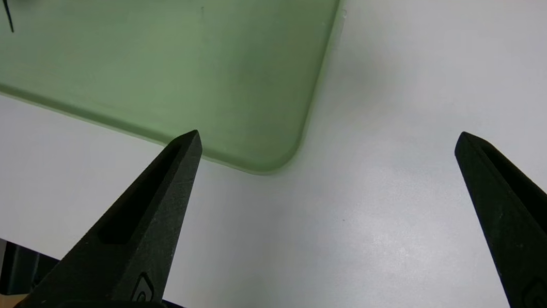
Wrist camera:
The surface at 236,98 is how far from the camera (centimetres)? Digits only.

27.8

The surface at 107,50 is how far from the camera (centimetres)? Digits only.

29.9

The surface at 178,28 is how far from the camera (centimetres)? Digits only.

28.3

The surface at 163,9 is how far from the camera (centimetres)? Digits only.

28.4

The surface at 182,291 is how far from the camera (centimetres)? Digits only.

30.8

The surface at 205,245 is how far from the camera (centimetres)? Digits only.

29.9

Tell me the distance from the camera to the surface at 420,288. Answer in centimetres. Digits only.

26.0

